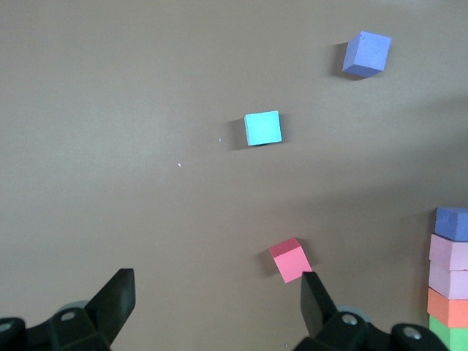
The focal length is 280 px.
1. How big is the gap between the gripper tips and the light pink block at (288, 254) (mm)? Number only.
430
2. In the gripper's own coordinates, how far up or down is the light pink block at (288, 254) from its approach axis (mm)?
124 down
